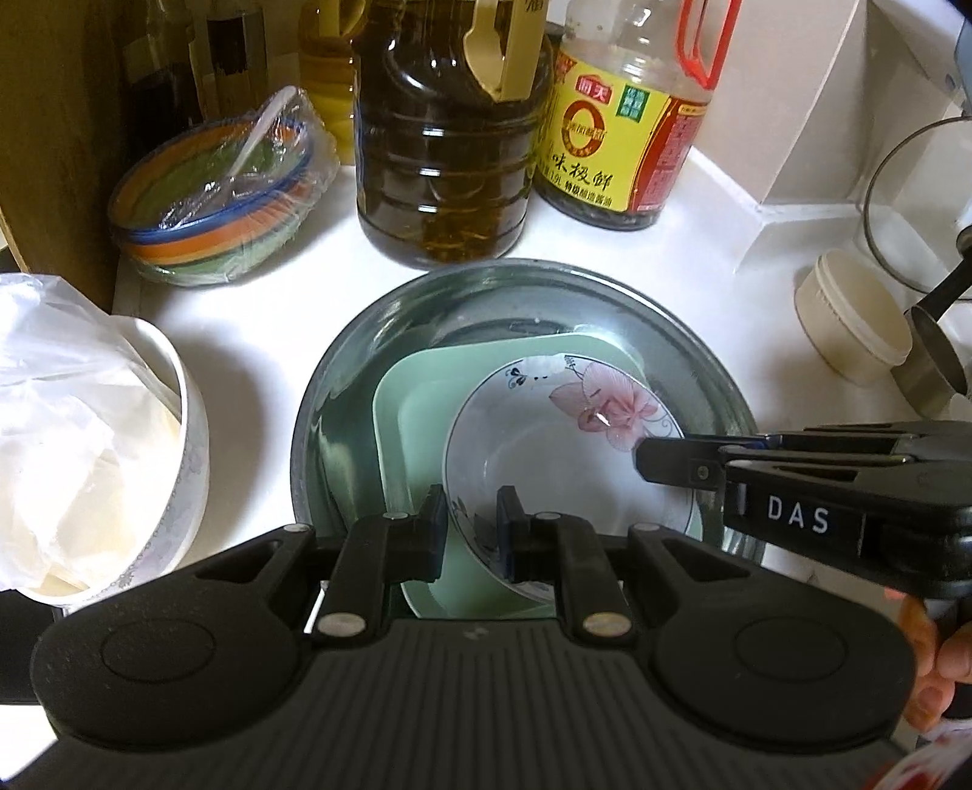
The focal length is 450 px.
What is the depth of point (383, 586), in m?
0.071
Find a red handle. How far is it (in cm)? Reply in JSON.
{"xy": [693, 67], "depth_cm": 20.8}
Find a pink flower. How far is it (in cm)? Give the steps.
Location: (605, 401)
Edges: (586, 430), (626, 375)
Apparent span = sqrt((626 - 586)**2 + (430 - 375)**2) = 68 px
Actual span ~ 2.9 cm
Depth = focal length * actual span / apparent span = 450 * 2.9 / 68 = 19.2 cm
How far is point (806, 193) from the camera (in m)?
0.287
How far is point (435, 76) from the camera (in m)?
0.171
